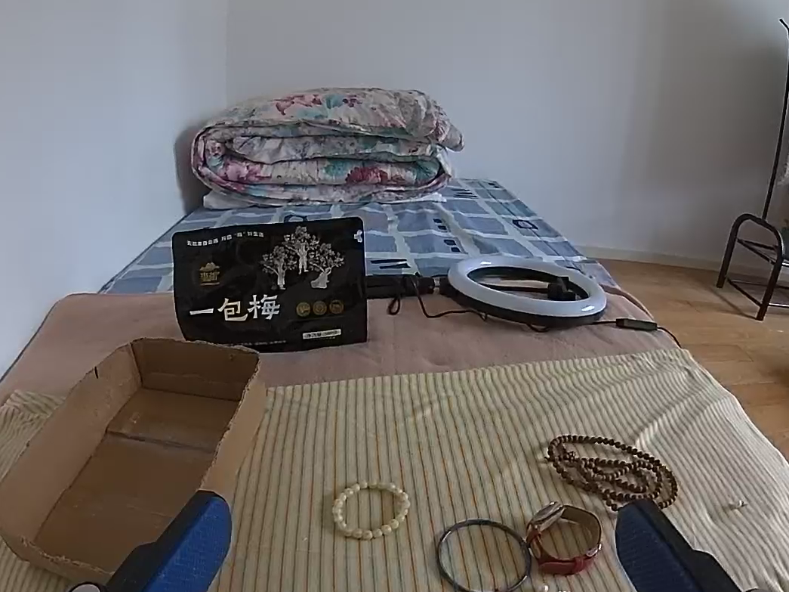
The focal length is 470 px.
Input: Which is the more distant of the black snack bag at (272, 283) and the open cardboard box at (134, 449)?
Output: The black snack bag, I'd say.
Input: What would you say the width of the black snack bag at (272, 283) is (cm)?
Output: Something like 15.5 cm.
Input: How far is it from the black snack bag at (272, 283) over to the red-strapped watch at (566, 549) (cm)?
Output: It's about 42.9 cm.
